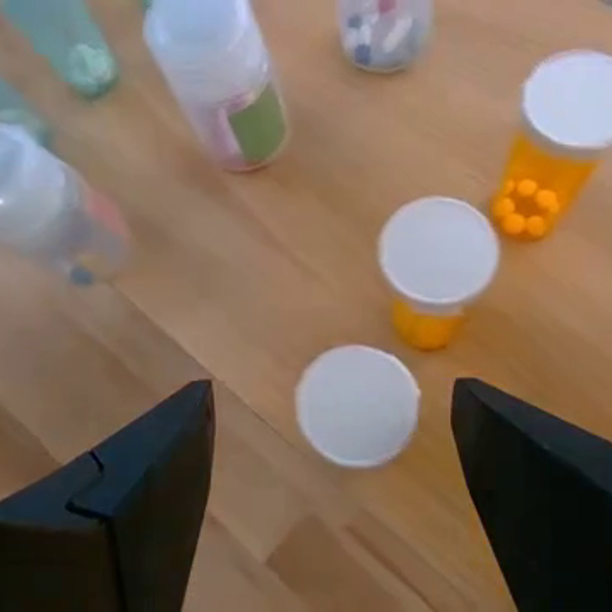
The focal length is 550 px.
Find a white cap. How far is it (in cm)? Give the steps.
Position in the image: (356, 396)
Edge pixels: (296, 406), (417, 406)
Apparent size = 417 - 296 = 121 px
Physical size ≈ 2.5 cm
Depth = focal length * physical size / apparent size = 550 * 2.5 / 121 = 11.4 cm
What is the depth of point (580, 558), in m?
0.068
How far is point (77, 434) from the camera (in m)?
0.344
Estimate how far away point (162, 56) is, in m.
0.156
